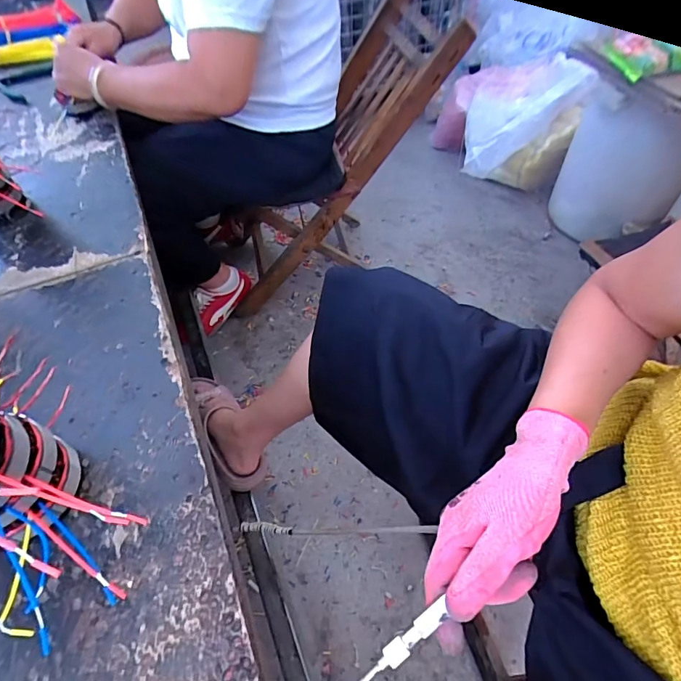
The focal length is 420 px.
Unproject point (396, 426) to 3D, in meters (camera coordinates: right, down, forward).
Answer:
(0.070, 0.107, 0.520)

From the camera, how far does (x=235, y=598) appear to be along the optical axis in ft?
1.021

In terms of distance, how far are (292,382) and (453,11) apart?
1611 mm

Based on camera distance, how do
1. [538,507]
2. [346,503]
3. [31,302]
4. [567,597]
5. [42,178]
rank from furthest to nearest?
[346,503] > [42,178] > [31,302] > [567,597] > [538,507]

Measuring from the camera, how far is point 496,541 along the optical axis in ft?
0.850

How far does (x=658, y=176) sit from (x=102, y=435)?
126.9 centimetres

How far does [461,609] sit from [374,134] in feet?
2.856

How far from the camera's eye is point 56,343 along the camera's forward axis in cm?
46.5

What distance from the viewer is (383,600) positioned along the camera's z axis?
0.777m

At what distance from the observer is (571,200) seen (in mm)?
1267

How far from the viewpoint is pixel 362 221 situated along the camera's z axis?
1.366m

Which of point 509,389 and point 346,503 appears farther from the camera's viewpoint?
point 346,503

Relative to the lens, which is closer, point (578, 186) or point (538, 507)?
point (538, 507)

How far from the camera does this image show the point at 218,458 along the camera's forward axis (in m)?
0.720

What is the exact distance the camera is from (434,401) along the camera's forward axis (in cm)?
48.4

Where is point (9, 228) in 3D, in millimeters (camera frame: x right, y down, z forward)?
(-478, -162, 605)

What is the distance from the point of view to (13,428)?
0.308 metres

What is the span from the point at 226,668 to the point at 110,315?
1.220ft

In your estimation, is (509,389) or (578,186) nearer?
(509,389)

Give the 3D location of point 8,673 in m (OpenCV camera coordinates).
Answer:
(-0.232, 0.233, 0.292)

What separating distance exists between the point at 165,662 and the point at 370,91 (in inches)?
41.79

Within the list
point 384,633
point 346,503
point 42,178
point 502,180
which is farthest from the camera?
point 502,180

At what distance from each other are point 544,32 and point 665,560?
180.3 cm
